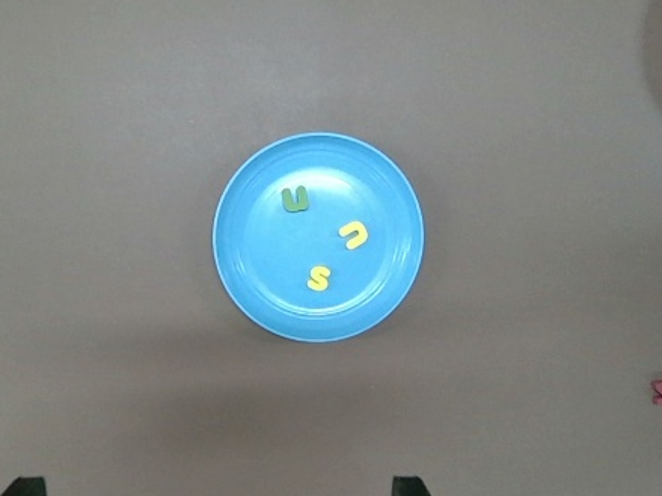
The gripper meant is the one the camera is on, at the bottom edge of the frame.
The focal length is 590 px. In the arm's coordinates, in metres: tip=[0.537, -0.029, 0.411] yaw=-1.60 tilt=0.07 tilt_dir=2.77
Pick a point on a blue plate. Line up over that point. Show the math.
Blue plate: at (254, 278)
Where the gripper would land: (257, 267)
Gap right in the image ≈ -0.004 m
Gap up in the image ≈ -0.009 m
Image right, in the arm's axes = (cos(yaw), sin(yaw)) = (cos(-1.60), sin(-1.60)) = (-0.029, -1.000)
Image up, in the arm's axes = (-sin(yaw), cos(yaw)) = (1.000, -0.029)
Move = gap right × image right + gap up × image up = -0.004 × (-0.029, -1.000) + (-0.009) × (1.000, -0.029) = (-0.009, 0.004) m
New position = tip + move = (0.537, -0.029) + (-0.009, 0.004) = (0.528, -0.025) m
Distance to move = √((-0.009)² + 0.004²) = 0.010 m
Lined up already (within 0.02 m)? 0.010 < 0.02, so yes
